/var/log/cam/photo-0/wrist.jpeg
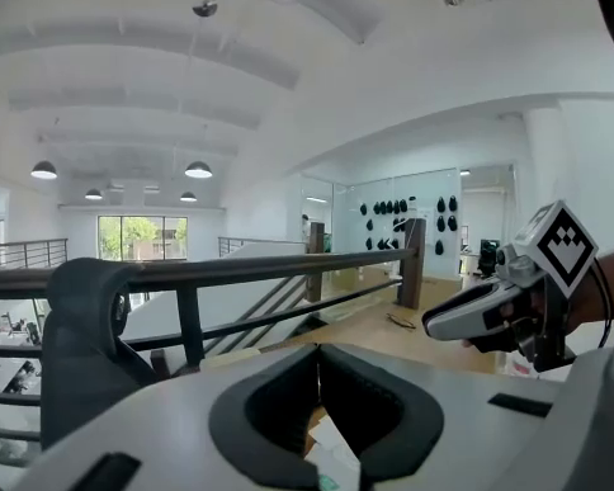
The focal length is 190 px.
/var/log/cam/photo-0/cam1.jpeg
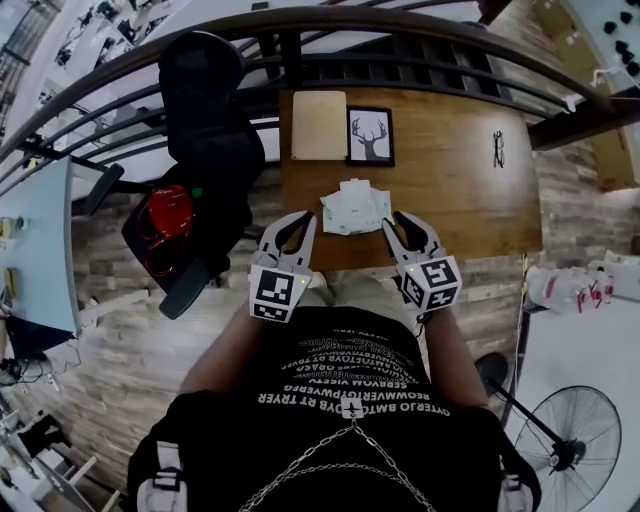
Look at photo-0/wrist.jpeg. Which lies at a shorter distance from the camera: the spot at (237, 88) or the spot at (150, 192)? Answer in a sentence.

The closer one is the spot at (237, 88).

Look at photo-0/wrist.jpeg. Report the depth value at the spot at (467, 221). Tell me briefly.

Close to 14.5 ft.

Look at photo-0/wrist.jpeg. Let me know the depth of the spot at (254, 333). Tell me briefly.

Estimated at 7.0 ft.

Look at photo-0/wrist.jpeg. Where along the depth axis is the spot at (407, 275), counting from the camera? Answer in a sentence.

The depth is 4.7 ft.

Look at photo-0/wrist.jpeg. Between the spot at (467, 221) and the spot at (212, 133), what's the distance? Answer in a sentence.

My estimate is 22.5 ft.

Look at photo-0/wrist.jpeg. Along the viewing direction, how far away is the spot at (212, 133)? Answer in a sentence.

That's 12.2 ft.

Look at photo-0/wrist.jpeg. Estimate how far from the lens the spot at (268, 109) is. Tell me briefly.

Around 10.9 ft.

